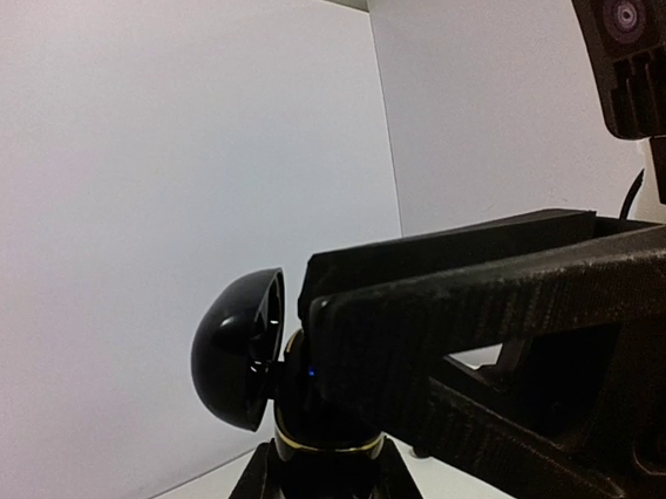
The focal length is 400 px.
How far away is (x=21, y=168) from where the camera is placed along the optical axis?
422 millimetres

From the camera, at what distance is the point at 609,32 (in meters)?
0.080

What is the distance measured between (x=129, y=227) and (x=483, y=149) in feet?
2.344

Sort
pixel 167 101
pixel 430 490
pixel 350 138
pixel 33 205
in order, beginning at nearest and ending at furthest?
pixel 33 205
pixel 430 490
pixel 167 101
pixel 350 138

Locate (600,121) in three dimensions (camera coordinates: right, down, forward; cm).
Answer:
(51.4, -24.6, 62.0)

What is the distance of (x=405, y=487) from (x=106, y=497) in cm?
67.5

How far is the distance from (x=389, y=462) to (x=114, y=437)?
619 millimetres

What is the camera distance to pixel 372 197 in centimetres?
93.1

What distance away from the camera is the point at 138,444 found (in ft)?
1.776

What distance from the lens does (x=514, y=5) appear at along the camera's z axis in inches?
26.49

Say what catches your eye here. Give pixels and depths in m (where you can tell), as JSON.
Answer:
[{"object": "thin gold band", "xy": [300, 446]}, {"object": "black charging case", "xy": [324, 485], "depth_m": 0.071}, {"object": "lid", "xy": [236, 348], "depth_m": 0.073}]

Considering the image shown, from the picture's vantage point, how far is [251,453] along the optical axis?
2.189 feet

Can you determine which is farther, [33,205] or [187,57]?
[187,57]

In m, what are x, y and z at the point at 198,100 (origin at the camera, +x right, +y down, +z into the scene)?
(-0.224, -0.252, 0.614)

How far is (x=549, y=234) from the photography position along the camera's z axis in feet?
0.292

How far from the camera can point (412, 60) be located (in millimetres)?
883

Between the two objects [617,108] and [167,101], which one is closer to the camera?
[617,108]

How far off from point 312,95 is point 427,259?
30.70 inches
